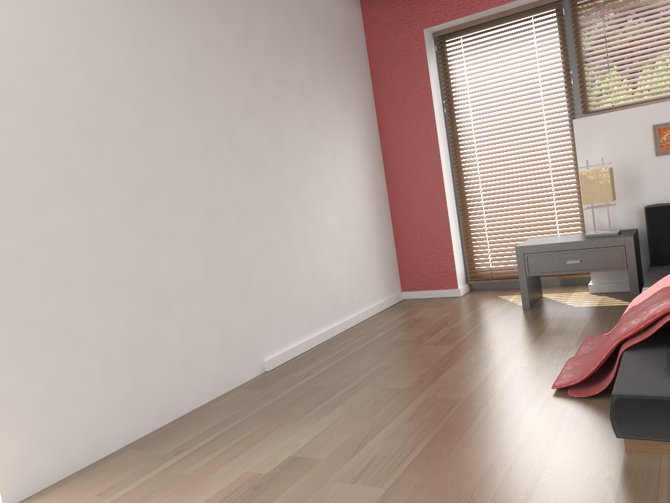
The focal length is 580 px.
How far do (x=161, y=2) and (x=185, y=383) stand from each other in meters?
1.87

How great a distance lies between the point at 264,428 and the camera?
95.4 inches

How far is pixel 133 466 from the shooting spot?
223cm

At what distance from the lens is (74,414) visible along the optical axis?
228 cm

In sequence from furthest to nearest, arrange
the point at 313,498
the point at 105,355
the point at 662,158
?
the point at 662,158, the point at 105,355, the point at 313,498

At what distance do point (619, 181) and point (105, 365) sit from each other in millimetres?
3320

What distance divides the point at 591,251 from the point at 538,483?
2268 mm

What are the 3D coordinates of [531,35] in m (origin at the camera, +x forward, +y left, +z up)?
(4.31, -1.46, 1.60)

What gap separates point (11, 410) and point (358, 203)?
2.83 m

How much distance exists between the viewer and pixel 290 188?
3657 mm

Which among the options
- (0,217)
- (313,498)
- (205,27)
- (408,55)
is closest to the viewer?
(313,498)

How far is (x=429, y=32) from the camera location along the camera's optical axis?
459 cm

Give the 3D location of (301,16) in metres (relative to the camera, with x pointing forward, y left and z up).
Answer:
(3.94, 0.23, 1.59)

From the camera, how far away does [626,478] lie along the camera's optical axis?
5.34 ft

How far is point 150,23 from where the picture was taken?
2793 mm

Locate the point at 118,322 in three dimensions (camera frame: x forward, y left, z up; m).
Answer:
(2.49, 0.93, -0.30)

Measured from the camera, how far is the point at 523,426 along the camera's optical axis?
2063mm

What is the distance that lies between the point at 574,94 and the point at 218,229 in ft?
9.16

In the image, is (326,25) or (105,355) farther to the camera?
(326,25)

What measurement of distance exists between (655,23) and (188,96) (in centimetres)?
314

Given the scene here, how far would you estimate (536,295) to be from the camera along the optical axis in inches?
158

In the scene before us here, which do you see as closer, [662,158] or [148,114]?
[148,114]
